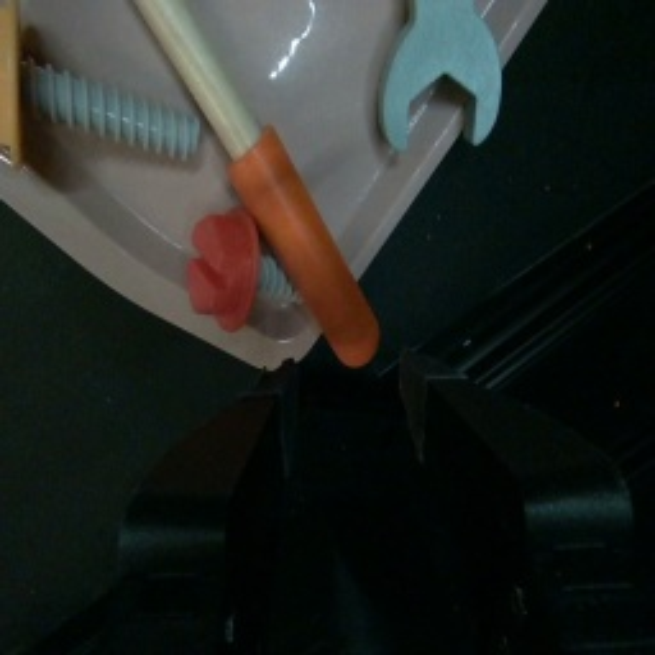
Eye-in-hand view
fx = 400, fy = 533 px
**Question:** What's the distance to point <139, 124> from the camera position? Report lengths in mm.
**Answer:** 108 mm

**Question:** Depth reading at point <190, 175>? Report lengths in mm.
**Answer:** 130 mm

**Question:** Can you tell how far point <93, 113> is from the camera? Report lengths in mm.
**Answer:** 104 mm

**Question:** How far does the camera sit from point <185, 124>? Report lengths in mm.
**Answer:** 114 mm

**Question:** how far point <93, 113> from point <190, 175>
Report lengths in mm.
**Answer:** 31 mm

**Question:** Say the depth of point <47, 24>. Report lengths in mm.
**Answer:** 105 mm

